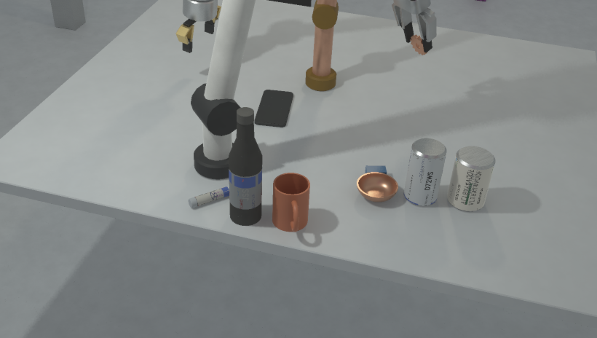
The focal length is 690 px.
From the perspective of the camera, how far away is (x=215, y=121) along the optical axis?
1320 mm

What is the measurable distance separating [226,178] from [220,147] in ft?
0.22

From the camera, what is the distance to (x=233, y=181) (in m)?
1.24

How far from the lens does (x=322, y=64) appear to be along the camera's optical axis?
1.67 meters

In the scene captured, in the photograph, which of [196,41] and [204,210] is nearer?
[204,210]

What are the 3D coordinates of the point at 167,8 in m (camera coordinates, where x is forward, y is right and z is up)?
(2.052, -0.388, 0.474)

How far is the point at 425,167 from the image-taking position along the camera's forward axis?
1.30 meters

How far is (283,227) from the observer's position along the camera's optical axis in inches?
50.43

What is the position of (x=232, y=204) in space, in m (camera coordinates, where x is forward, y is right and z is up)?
(1.275, -0.121, -0.065)

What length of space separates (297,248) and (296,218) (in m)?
0.06

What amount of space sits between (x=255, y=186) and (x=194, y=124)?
14.81 inches

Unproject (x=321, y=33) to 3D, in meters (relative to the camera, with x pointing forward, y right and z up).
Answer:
(1.623, 0.054, 0.317)

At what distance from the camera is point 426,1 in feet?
4.61

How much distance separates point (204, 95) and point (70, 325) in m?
0.93

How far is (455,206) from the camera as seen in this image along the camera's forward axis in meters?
1.35

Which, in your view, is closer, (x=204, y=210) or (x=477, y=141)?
(x=204, y=210)

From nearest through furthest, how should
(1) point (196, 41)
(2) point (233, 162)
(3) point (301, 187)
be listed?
(2) point (233, 162) < (3) point (301, 187) < (1) point (196, 41)

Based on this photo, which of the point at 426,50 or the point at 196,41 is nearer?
the point at 426,50

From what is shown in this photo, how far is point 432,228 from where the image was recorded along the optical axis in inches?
51.55

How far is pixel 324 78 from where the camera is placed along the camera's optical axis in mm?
1683

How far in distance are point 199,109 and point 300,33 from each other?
706 mm

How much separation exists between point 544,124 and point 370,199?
53.9 cm

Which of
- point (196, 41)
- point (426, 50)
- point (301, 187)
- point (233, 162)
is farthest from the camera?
point (196, 41)
